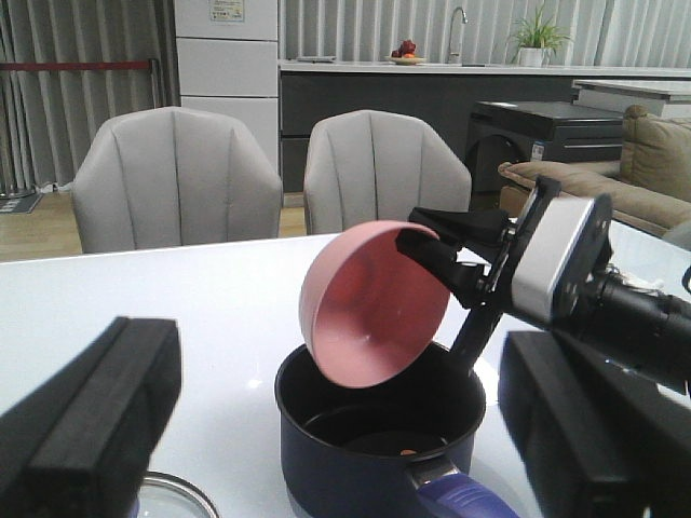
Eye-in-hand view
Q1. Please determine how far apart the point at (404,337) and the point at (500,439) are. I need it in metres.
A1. roughly 0.162 metres

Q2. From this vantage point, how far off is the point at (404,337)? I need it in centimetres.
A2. Maybe 42.4 centimetres.

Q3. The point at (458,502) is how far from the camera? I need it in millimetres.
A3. 323 millimetres, roughly.

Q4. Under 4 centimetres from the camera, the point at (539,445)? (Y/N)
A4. N

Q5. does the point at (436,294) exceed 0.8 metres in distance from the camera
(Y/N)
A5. N

